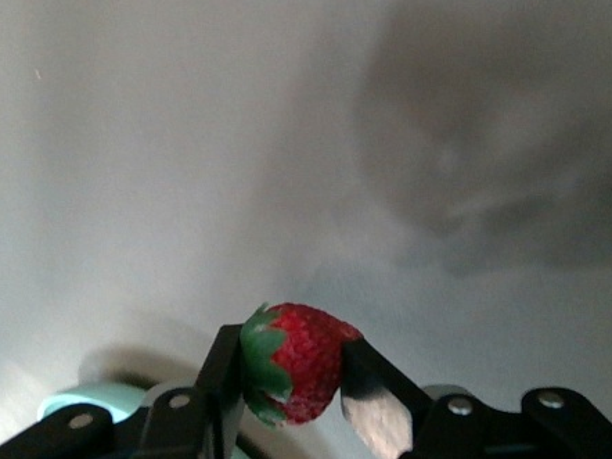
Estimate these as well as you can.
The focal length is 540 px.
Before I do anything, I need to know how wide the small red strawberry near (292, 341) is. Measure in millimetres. 27 millimetres.
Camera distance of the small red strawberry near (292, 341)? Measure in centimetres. 13.2 centimetres.
